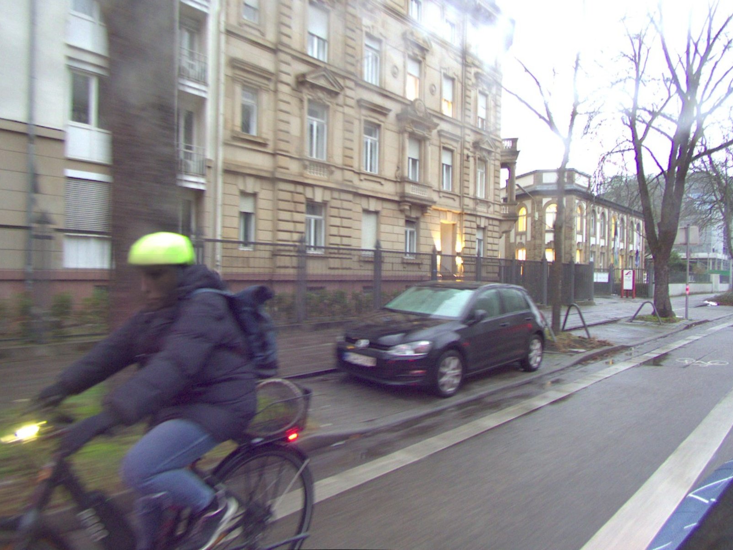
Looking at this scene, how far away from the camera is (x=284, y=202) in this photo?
55.1 feet

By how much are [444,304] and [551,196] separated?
3272 cm

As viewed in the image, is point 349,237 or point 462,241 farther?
point 462,241

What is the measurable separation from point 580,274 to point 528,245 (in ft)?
55.5

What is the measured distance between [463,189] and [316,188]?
1068cm

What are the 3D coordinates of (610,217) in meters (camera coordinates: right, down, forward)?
(22.23, -5.09, 42.96)

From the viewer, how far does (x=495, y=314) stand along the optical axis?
7.38 metres

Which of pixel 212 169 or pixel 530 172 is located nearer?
pixel 212 169

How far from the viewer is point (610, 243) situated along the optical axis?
4299 centimetres

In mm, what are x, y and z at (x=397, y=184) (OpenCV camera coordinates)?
(1466, -4108, 21645)

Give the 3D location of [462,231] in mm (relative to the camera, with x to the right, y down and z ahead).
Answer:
(5297, -2338, 25506)

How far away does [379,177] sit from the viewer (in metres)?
20.7

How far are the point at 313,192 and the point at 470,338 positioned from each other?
1276 cm

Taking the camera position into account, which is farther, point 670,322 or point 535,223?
point 535,223

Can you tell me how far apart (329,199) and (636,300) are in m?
19.3

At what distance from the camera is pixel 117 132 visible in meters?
3.51

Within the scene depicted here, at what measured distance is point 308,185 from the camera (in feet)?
57.8

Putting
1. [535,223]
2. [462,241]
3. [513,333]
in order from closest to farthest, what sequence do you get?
[513,333], [462,241], [535,223]

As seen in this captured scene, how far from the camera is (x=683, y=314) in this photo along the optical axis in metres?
18.8

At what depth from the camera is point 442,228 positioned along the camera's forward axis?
86.1ft

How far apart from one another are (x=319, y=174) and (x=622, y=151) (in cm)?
1080

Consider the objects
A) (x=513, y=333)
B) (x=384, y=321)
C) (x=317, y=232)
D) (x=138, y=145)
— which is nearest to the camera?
(x=138, y=145)

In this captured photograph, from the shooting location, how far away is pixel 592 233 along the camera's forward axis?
39.2 metres
